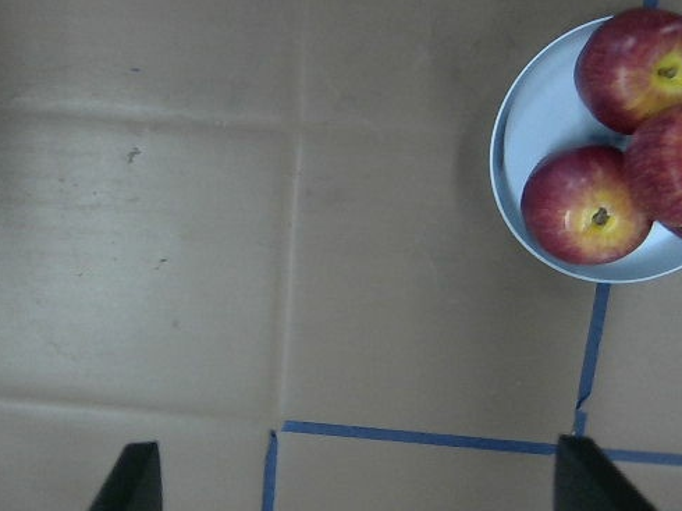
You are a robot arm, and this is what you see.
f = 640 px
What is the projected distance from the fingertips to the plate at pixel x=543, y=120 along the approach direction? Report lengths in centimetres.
About 29.6 cm

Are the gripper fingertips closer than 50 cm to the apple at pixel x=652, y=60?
Yes

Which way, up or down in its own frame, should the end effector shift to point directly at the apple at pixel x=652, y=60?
Up

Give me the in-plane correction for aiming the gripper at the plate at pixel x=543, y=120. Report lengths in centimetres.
Right by 15.1 cm / up by 10.1 cm

